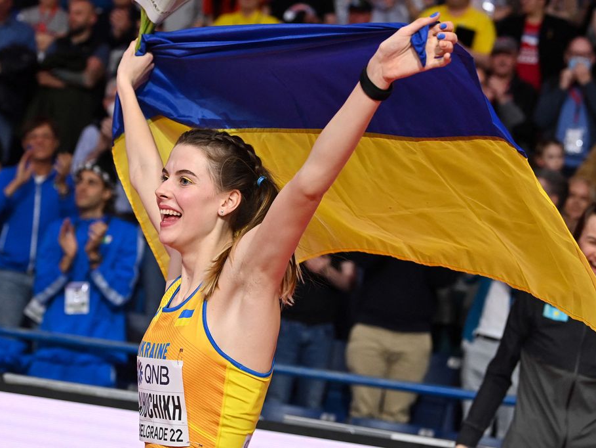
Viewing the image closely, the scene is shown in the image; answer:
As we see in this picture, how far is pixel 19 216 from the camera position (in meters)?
13.8

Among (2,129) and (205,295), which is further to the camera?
(2,129)

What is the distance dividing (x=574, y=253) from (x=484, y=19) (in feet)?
30.9

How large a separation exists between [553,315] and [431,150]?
1.30m

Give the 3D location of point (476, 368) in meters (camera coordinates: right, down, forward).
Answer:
(1.14, 0.92, 11.37)

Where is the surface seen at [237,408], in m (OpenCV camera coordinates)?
(-0.17, 0.52, 4.98)

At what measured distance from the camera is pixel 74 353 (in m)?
12.1

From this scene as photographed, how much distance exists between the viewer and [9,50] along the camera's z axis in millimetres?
16065

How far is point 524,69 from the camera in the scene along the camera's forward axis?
15029mm

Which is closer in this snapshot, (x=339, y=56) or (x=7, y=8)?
(x=339, y=56)

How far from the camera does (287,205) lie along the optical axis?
14.8 feet

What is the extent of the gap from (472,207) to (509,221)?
18 cm

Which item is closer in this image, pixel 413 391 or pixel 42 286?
pixel 413 391

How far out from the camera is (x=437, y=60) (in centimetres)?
413

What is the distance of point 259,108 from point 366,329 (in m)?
5.10

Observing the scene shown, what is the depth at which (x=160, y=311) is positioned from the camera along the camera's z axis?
5.44m

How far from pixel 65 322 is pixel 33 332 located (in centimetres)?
88

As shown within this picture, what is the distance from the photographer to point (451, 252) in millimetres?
6199

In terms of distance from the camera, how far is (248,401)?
502 cm

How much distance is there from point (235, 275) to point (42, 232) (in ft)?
29.5

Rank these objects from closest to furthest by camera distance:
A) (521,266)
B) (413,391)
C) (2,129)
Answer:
(521,266), (413,391), (2,129)

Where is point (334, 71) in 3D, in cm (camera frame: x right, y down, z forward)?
(13, -53, 616)

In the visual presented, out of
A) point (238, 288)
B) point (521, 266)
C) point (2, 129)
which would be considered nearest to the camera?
point (238, 288)
